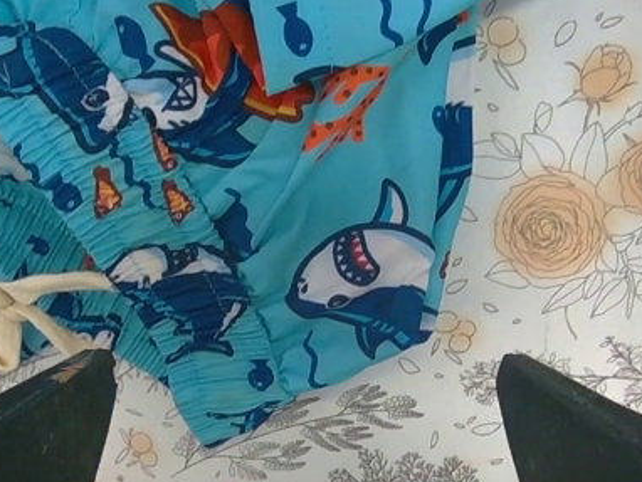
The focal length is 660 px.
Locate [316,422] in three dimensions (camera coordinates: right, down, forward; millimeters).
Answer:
(-2, 74, 266)

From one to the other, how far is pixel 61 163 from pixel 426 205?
118mm

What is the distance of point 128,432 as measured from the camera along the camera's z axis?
28.3 cm

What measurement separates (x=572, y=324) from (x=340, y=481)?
11.1cm

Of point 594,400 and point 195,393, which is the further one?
point 195,393

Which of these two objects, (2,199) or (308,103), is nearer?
(308,103)

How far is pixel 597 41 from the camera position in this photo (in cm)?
23.4

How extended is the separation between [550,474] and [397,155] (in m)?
0.127

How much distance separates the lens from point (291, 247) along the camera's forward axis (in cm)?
22.8

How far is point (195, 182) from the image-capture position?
22.4cm

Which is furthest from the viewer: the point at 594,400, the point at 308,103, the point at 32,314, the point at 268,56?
the point at 32,314

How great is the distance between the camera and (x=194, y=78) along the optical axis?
21.7 cm

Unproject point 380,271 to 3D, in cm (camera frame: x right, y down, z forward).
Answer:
(2.0, 1.0, 22.2)

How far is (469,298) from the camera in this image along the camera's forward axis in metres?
0.250

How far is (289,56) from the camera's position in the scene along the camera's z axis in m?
0.196

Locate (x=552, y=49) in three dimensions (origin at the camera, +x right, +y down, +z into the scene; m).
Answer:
(0.081, -0.067, 0.237)

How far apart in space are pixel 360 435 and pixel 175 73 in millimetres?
155

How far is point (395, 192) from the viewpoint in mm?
222

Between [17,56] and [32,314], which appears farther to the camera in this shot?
[32,314]

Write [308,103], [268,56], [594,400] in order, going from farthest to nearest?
[308,103] → [268,56] → [594,400]

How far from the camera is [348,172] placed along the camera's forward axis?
0.226 m

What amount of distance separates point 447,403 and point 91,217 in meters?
0.149
